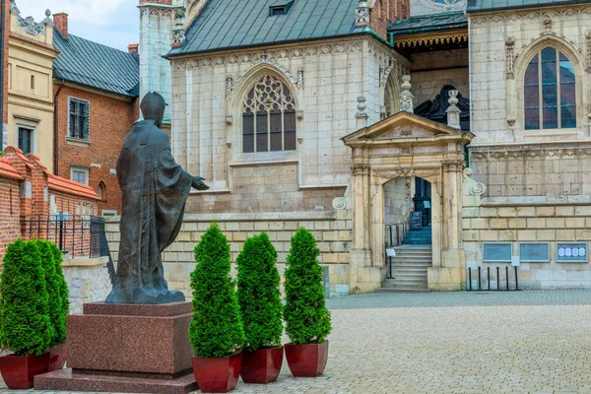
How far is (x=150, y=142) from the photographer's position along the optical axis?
37.1 ft

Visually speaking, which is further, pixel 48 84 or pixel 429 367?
pixel 48 84

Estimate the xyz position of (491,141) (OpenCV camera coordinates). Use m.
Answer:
(6.95, -1.98, 32.62)

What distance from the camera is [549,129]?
32.4 metres

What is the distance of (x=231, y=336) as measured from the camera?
34.3ft

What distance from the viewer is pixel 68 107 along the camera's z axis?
42.9 meters

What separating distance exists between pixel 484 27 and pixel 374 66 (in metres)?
4.47

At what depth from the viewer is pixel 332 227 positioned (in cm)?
2881

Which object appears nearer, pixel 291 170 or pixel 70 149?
pixel 291 170

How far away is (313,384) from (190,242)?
1984 centimetres

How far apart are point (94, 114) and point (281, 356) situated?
35.3 meters

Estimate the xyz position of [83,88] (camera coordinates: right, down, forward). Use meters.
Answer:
(-10.17, -5.21, 43.97)

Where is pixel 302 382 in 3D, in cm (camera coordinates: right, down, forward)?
(9, 230, 1138)

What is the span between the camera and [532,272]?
2669 cm

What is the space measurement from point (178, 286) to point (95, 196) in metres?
5.78

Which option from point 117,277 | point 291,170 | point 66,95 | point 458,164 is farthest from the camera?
point 66,95

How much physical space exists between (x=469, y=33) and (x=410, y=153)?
739 cm

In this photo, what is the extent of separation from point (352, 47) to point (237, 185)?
7.08 m

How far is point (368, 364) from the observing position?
12805 millimetres

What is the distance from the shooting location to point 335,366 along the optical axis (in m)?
12.7

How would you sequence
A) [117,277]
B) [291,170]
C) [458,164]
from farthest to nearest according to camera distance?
[291,170] → [458,164] → [117,277]

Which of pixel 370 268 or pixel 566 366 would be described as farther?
pixel 370 268

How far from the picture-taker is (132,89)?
47.8 m
